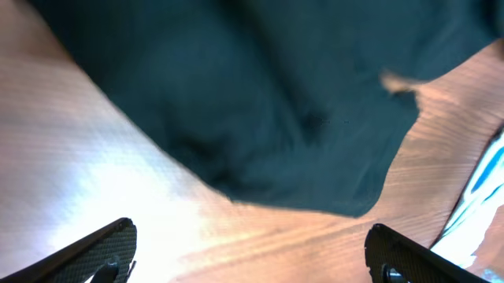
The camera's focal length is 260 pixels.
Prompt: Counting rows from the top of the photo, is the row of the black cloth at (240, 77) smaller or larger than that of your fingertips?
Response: Smaller.

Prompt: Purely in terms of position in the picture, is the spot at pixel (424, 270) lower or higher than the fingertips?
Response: Lower.

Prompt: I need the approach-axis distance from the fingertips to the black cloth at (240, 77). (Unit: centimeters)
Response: 9.8

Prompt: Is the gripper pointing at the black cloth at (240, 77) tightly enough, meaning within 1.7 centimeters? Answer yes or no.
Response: No.

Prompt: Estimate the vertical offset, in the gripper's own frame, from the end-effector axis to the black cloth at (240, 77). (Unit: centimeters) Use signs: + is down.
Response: -3.7

